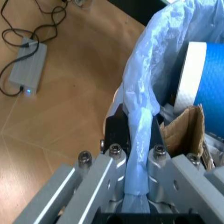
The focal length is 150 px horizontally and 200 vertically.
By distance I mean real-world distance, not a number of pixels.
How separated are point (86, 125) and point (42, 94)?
286 millimetres

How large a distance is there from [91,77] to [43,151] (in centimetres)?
47.6

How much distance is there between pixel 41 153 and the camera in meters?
0.786

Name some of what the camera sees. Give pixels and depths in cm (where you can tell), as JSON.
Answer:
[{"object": "light-blue bag", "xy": [155, 75]}, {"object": "power brick", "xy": [28, 70], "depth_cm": 85.7}]

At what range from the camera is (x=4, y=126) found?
2.496 feet

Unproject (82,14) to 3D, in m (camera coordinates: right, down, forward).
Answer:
(-0.237, -0.585, 1.218)

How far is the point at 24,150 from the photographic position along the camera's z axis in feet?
2.497

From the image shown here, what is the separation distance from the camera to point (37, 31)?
100.4 cm

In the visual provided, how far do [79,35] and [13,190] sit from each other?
850mm

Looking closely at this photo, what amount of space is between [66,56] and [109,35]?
1.363 feet

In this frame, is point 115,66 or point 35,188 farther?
point 115,66

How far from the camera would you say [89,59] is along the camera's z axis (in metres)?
1.101

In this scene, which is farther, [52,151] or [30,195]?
[52,151]

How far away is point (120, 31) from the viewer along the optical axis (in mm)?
1333

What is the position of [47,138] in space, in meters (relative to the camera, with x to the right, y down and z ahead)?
(-0.348, 0.108, 0.819)

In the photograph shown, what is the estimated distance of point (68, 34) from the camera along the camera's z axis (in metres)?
1.102

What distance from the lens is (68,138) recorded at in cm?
86.4

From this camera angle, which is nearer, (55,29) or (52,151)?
(52,151)
